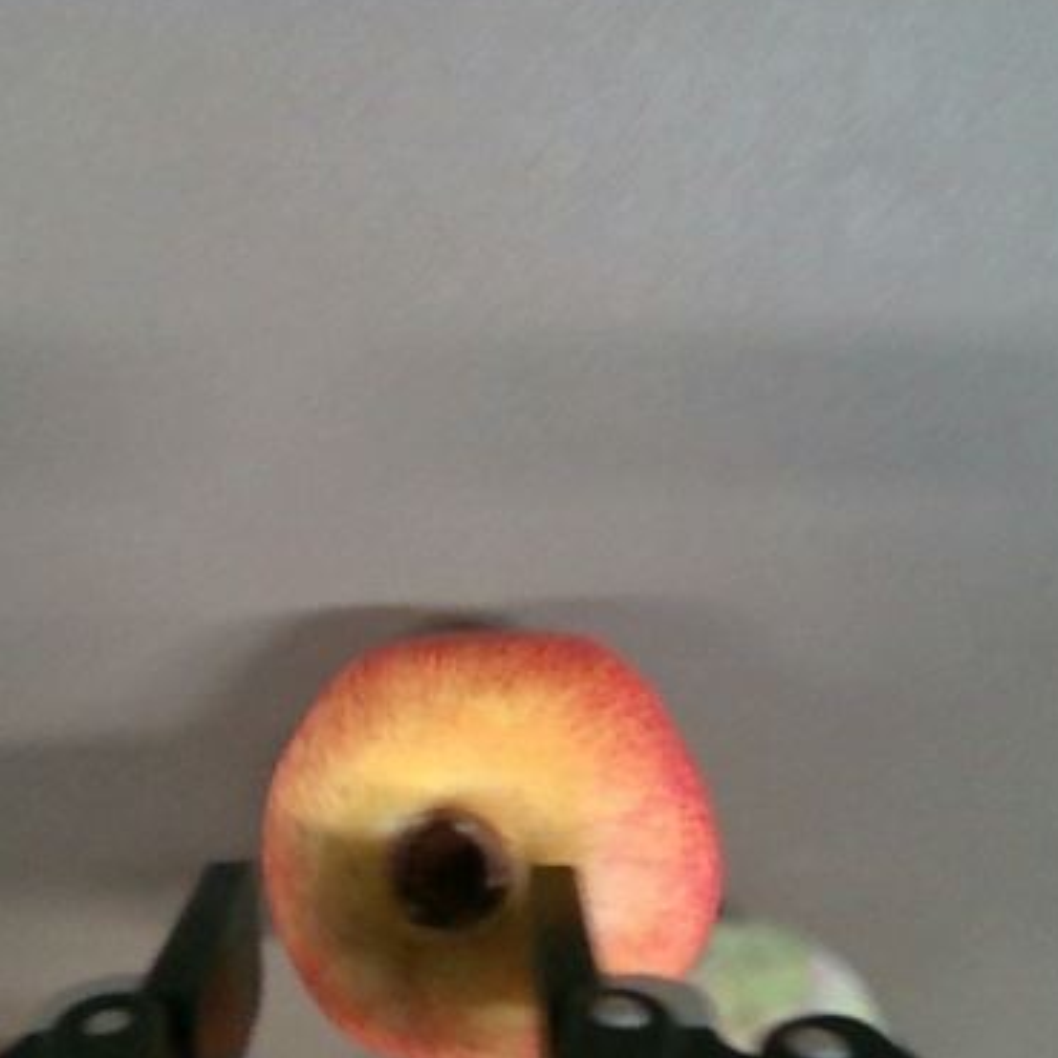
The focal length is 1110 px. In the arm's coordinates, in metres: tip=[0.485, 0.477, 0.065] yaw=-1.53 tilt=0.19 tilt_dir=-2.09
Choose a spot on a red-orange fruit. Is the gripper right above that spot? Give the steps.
Red-orange fruit: at (488, 844)
Where the gripper would land: (389, 918)
Error right in the picture ≈ 0.015 m
Error up in the picture ≈ 0.010 m
Picture right, in the arm's axes = (cos(yaw), sin(yaw)) = (cos(-1.53), sin(-1.53)) = (0.041, -0.999)
Picture up, in the arm's axes = (-sin(yaw), cos(yaw)) = (0.999, 0.041)
Move = error right × picture right + error up × picture up = 0.015 × (0.041, -0.999) + 0.010 × (0.999, 0.041) = (0.011, -0.015) m
New position = tip + move = (0.485, 0.477) + (0.011, -0.015) = (0.496, 0.462) m
Length of the move = √(0.011² + (-0.015)²) = 0.019 m
Lined up (within 0.02 m)? 0.019 < 0.02, so yes
